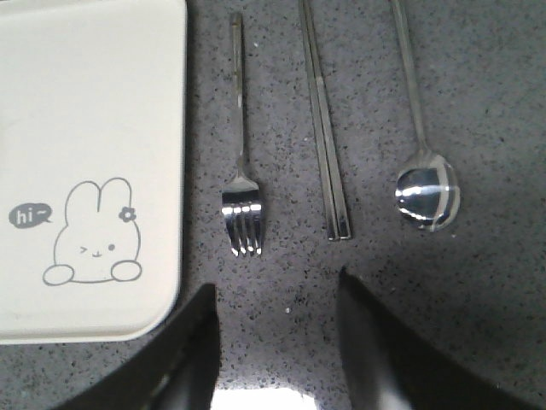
1. Tell me: right or left, which direction moves the gripper away from the slim handle at pixel 401,17?
left
2. hey, in this photo is the fork handle at pixel 235,17 on the left or right side of the spoon at pixel 427,194?
left
3. In image coordinates, must the spoon at pixel 427,194 move up or down to reach the slim handle at pixel 401,17?
up
4. Hey, if I nudge the gripper 20 cm forward, are the fingertips going to end up short of the spoon at pixel 427,194?
No.
5. Moving the fork handle at pixel 235,17 toward the spoon at pixel 427,194: up or down, as seen in the picture?
down
